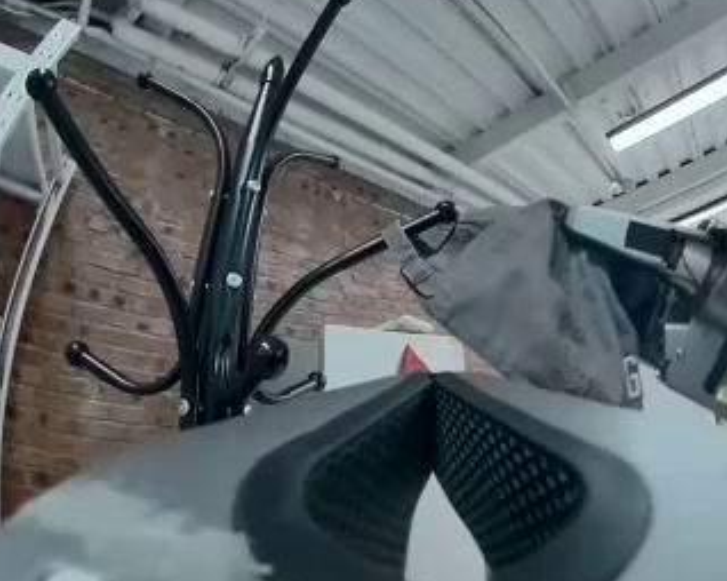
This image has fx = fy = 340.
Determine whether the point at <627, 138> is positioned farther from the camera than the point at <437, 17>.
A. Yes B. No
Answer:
A
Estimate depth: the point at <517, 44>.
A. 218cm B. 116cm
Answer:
B
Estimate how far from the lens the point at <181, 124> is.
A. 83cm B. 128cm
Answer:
B
